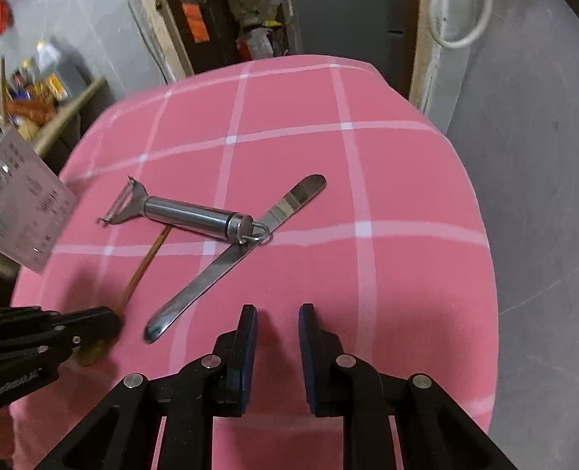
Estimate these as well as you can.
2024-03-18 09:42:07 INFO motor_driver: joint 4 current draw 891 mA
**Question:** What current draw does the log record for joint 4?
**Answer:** 891 mA

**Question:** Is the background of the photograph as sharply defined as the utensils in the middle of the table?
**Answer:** The background appears softer and less sharply defined than the utensils.

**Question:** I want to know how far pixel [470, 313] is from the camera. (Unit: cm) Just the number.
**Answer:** 10.7

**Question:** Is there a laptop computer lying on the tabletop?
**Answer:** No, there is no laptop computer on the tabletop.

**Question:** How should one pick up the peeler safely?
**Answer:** It should be grasped by its cylindrical handle, keeping clear of the blade.

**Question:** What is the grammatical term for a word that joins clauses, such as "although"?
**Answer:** A conjunction

